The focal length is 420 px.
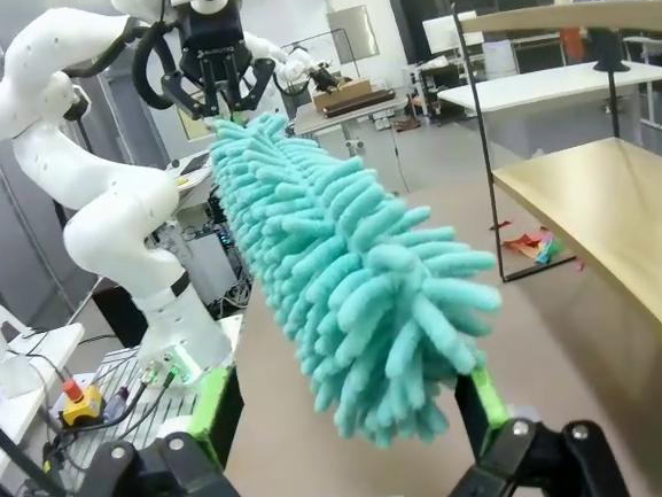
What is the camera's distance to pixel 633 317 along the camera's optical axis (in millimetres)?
390

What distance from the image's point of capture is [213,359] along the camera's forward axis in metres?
0.782

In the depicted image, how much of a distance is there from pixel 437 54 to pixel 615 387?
5496 millimetres

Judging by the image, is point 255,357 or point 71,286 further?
point 71,286

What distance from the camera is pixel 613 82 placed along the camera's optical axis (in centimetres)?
40.4

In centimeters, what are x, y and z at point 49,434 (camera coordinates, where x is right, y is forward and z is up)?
(-61.8, 69.1, -40.6)

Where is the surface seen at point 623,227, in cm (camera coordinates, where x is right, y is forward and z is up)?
(24.2, 28.2, 1.8)

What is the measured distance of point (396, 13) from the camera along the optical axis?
18.321ft

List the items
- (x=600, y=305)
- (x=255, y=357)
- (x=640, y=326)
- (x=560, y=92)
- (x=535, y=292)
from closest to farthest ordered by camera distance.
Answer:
(x=640, y=326) → (x=600, y=305) → (x=535, y=292) → (x=255, y=357) → (x=560, y=92)

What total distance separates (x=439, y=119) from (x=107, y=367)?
505.0cm

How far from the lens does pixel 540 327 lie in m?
0.439

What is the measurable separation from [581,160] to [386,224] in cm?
38.6

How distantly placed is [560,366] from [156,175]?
0.710 metres

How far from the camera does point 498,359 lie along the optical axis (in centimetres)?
42.2

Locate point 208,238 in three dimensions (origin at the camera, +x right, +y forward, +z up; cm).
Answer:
(-72.6, 237.2, 6.2)

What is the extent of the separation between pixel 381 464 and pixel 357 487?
0.033m

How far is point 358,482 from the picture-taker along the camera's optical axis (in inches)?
13.56

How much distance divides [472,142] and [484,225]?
3.628 m

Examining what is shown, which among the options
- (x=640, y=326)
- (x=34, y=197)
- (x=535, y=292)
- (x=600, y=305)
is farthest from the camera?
(x=34, y=197)

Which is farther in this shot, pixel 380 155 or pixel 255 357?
pixel 380 155

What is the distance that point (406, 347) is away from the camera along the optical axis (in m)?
0.122

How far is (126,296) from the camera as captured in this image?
2.060 meters

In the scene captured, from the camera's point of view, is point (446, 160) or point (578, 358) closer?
point (578, 358)
